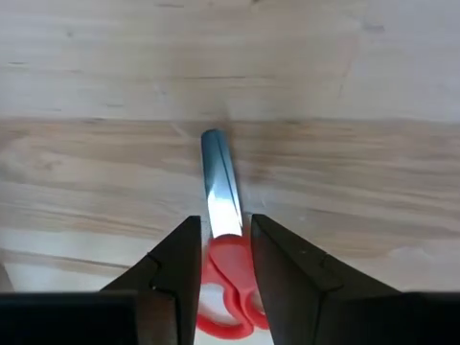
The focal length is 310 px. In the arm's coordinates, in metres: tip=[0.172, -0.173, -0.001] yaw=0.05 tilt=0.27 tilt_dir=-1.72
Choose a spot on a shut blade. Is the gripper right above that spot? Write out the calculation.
Shut blade: pixel (217, 182)
Going straight down, the gripper lands at: (229, 216)
Offset right in the image: about -0.005 m
Offset up in the image: about 0.013 m
Image right, in the arm's axes = (cos(yaw), sin(yaw)) = (cos(0.05), sin(0.05)) = (0.999, 0.050)
Image up, in the arm's axes = (-sin(yaw), cos(yaw)) = (-0.050, 0.999)
Move = offset right * image right + offset up * image up = -0.005 * (0.999, 0.050) + 0.013 * (-0.050, 0.999) = (-0.006, 0.013) m
New position = tip + move = (0.172, -0.173) + (-0.006, 0.013) = (0.166, -0.160) m
Distance to move = sqrt((-0.006)^2 + 0.013^2) = 0.014 m
Lined up (within 0.02 m)? 0.014 < 0.02, so yes
